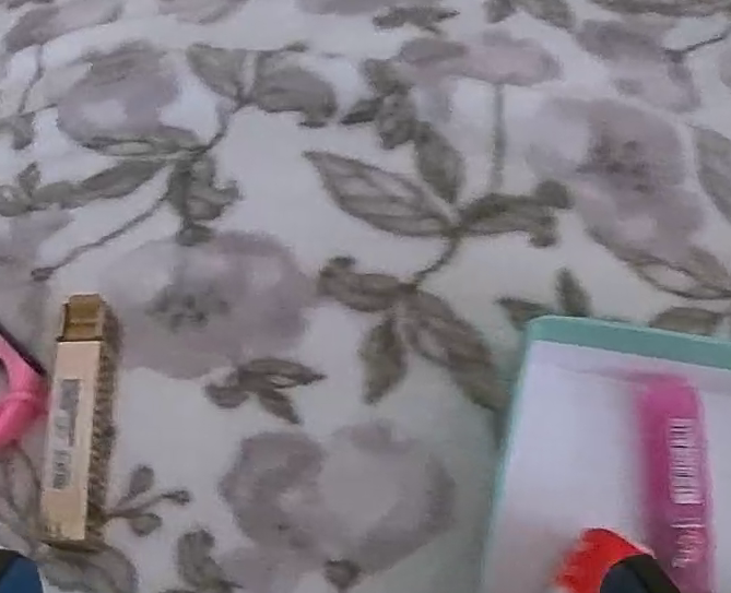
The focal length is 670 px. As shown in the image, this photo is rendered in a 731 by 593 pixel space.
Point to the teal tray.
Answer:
[533,355]

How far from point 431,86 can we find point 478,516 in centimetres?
15.9

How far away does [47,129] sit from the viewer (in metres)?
0.26

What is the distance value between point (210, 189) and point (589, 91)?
16.2cm

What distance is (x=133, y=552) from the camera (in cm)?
18.6

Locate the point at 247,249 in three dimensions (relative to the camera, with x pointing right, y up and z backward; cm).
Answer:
(-4.1, 1.7, -23.4)

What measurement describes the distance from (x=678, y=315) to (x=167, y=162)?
199 millimetres

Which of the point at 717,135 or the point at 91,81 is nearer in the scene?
the point at 717,135

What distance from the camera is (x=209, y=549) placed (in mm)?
187

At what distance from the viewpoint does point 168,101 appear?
0.26 meters

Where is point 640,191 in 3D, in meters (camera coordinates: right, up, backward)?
(0.106, 0.042, -0.243)

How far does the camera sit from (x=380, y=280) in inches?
8.92

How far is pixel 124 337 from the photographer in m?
0.22

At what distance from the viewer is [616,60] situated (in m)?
0.28

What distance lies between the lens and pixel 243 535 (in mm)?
189

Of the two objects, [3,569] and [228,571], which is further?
[228,571]

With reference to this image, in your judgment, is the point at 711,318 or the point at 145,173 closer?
the point at 711,318

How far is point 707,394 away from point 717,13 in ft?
0.72
